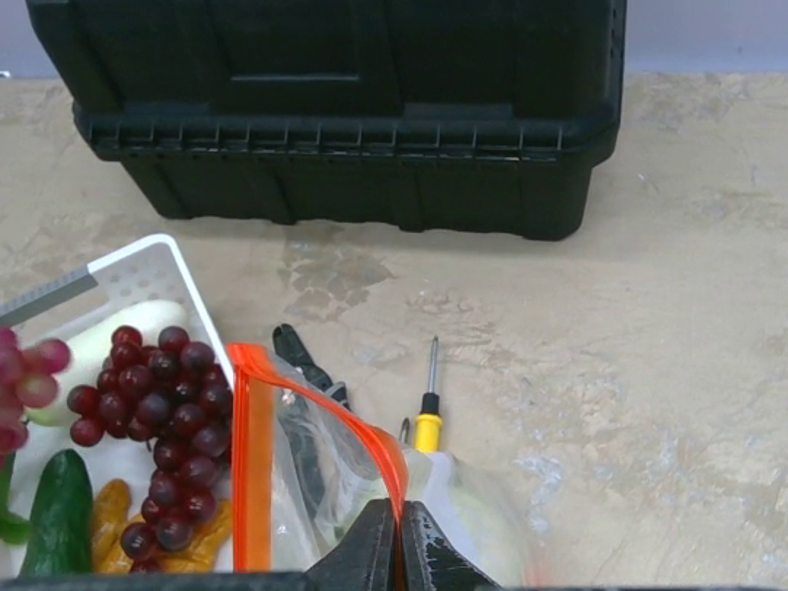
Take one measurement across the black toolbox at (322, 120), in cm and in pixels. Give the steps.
Real size ≈ 40.8 cm
Edges: (75, 120), (618, 120)
Size in pixels = 618 − 75 = 543 px
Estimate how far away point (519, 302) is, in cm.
48.7
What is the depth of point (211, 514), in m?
0.390
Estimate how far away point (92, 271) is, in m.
0.453
